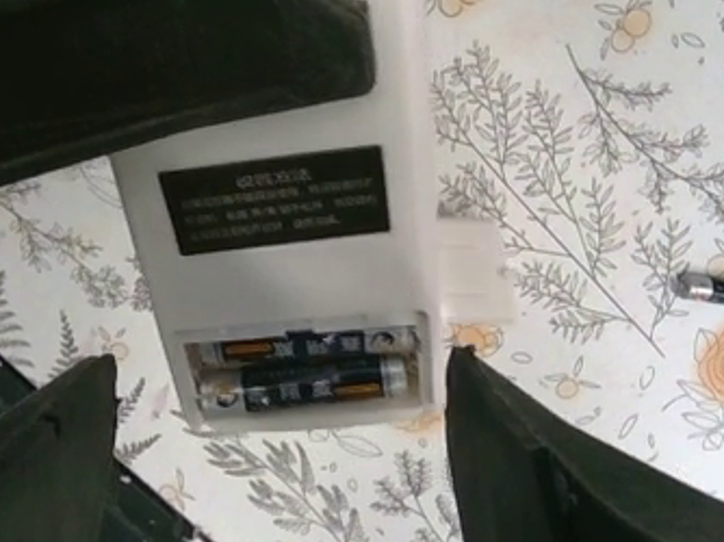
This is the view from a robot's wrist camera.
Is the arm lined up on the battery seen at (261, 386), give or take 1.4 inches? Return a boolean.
True
